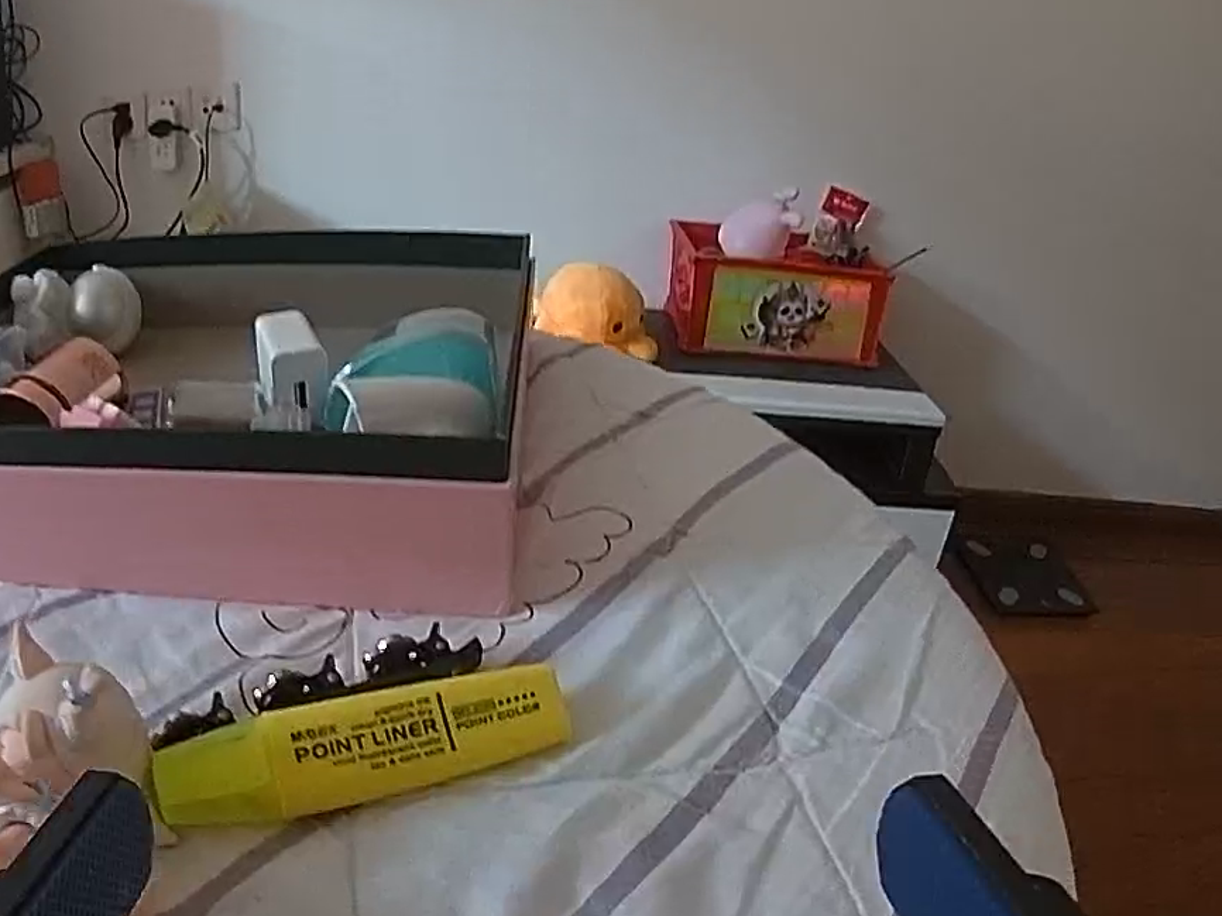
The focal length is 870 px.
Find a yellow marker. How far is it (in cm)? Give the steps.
Pixel: (371, 744)
Opposite edges: (348, 696), (371, 801)
Size in pixels = sqrt((371 - 348)^2 + (801 - 696)^2) = 107 px
Physical size ≈ 2.5 cm
Depth = focal length * physical size / size in pixels = 870 * 2.5 / 107 = 20.3 cm
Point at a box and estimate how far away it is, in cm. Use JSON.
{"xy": [208, 515], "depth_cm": 24.8}
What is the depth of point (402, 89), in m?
1.25
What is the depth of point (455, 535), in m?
0.25
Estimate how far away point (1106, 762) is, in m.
1.09
